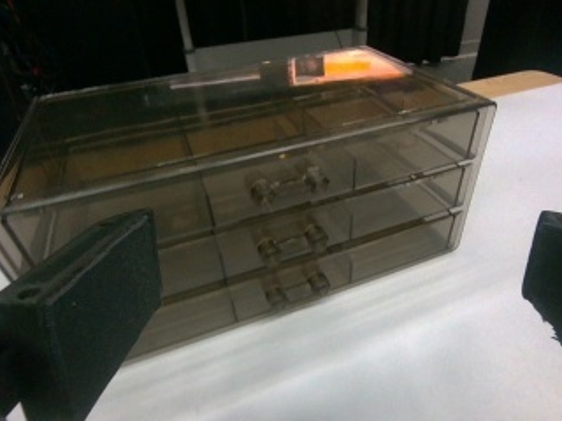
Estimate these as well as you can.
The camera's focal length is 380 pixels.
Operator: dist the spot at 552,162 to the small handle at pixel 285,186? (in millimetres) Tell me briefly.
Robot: Straight line: 286 millimeters.
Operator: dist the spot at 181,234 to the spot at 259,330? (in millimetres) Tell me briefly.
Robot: Straight line: 77 millimeters.
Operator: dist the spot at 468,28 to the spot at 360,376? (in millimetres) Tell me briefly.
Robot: Straight line: 2707 millimeters.
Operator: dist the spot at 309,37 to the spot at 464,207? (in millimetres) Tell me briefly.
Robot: Straight line: 1645 millimeters.
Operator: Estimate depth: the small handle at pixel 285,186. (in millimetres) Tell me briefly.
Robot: Looks like 175 millimeters.
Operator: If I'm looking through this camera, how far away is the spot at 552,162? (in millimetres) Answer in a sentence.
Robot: The spot at 552,162 sits about 325 millimeters away.
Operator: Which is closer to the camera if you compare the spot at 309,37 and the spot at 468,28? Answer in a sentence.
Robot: I'd say the spot at 309,37.
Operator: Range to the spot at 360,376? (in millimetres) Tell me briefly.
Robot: Depth: 187 millimeters.
